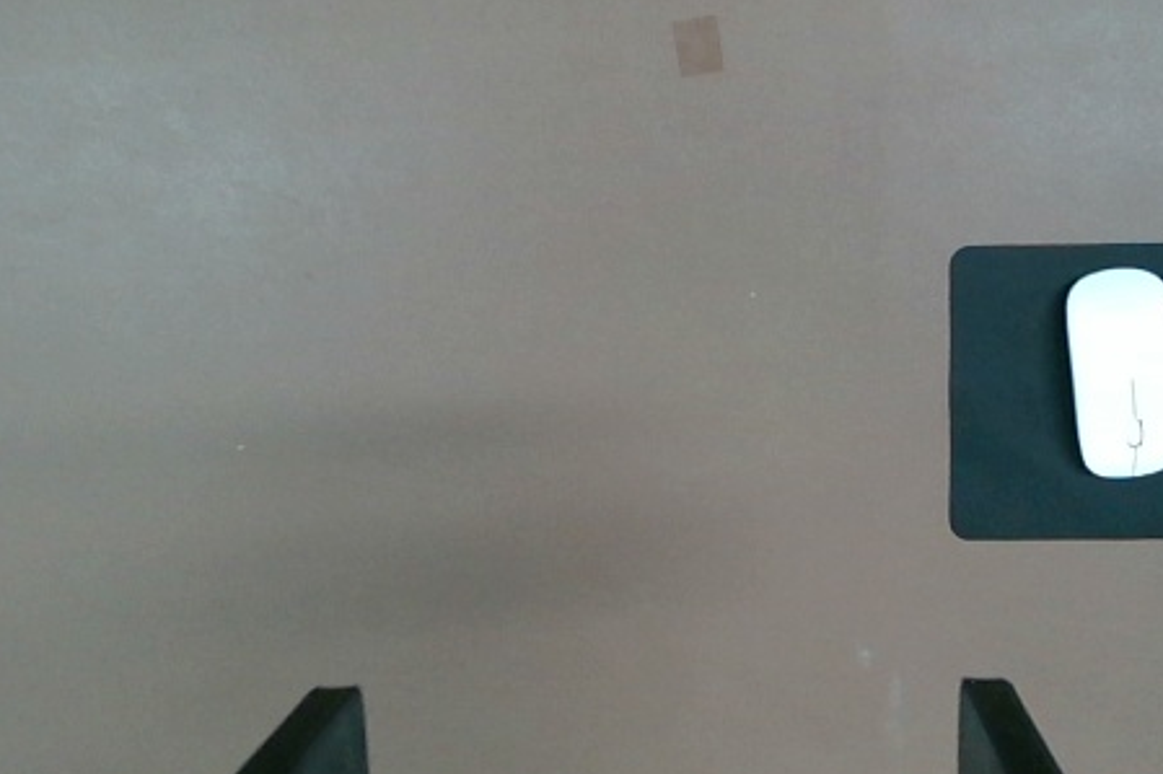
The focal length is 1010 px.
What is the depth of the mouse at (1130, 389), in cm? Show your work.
Actual size ≈ 11.3 cm
Edge pixels: (1118, 267), (1139, 478)
Apparent size = √((1139 - 1118)² + (478 - 267)²) = 212 px
Depth = focal length · actual size / apparent size = 1010 · 11.3 / 212 = 53.8 cm
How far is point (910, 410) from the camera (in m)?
0.553
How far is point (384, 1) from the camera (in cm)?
54.7
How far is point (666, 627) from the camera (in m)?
0.571
